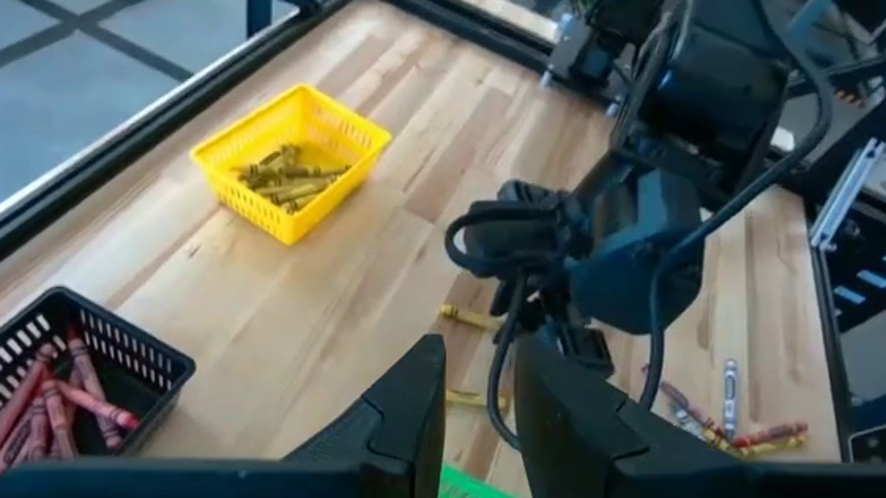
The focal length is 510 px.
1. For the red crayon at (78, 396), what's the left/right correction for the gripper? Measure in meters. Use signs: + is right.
-0.243
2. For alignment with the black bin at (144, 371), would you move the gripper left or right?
left
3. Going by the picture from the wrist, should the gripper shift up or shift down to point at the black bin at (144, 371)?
down
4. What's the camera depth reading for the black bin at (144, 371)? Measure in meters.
0.350
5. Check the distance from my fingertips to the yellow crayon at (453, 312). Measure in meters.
0.352
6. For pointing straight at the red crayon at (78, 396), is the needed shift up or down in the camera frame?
down
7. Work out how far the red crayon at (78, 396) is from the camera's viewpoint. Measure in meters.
0.327
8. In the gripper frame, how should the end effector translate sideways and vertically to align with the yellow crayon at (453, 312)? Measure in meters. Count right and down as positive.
(0.003, 0.137)
